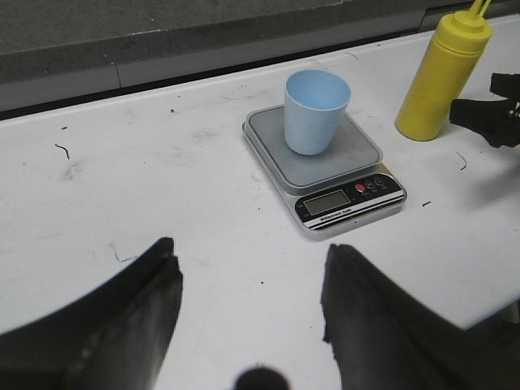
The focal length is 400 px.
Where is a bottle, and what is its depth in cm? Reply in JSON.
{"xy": [461, 36], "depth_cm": 46.9}
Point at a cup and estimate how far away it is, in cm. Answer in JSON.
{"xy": [317, 93], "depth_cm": 48.3}
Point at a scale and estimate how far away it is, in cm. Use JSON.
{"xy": [338, 190], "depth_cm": 48.2}
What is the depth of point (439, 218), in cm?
49.4
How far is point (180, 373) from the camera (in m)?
0.355
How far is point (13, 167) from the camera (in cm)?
49.7
